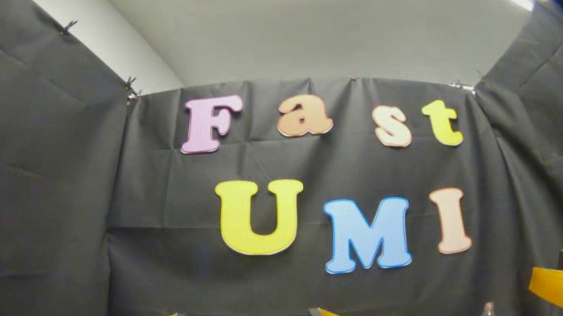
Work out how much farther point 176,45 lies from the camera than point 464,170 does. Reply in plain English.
It's 1537 mm deeper.
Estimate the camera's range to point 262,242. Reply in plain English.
Estimated at 978 mm.
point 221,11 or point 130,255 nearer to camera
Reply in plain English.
Point 130,255 is closer.
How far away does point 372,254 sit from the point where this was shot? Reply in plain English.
935 mm, roughly.
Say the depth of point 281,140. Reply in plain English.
1237 mm, roughly.
